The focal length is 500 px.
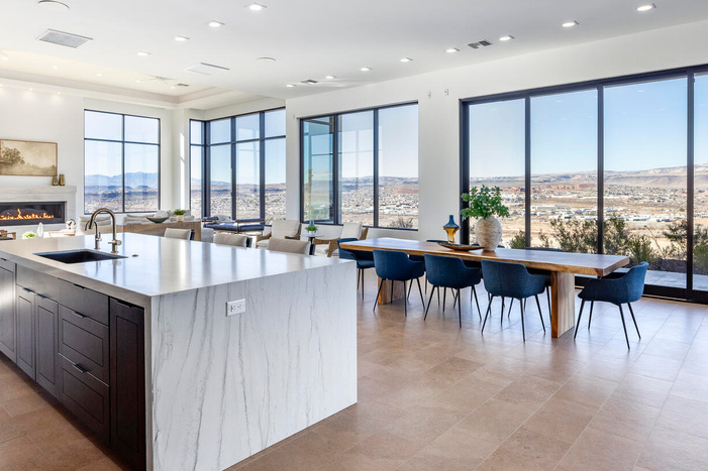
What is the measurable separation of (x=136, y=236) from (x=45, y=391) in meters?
1.78

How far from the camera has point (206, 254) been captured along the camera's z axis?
3367mm

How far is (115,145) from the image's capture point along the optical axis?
42.0ft

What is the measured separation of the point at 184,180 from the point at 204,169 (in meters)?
0.64

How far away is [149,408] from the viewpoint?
2056mm

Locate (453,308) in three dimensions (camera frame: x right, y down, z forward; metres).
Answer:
(1.09, 0.79, 5.81)

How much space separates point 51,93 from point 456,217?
32.6ft

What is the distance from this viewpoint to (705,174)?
243 inches

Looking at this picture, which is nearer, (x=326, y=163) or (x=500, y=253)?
(x=500, y=253)

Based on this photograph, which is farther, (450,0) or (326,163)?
(326,163)

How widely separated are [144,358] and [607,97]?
261 inches

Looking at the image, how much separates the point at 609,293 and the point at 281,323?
126 inches

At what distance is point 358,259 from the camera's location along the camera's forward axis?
20.7ft

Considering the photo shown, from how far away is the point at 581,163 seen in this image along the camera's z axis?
6.98 metres

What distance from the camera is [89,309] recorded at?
2453mm

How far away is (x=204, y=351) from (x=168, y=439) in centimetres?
37

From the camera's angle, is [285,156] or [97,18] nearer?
[97,18]

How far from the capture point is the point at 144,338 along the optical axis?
2.07 meters

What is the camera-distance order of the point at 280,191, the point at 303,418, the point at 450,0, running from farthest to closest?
the point at 280,191 → the point at 450,0 → the point at 303,418

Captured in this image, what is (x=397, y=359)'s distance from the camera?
4.00 metres

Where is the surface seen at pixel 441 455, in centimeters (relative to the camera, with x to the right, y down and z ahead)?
(42, 107, 261)

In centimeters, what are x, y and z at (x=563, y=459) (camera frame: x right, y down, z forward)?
(99, 107, 262)

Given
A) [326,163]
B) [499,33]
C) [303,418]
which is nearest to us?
[303,418]
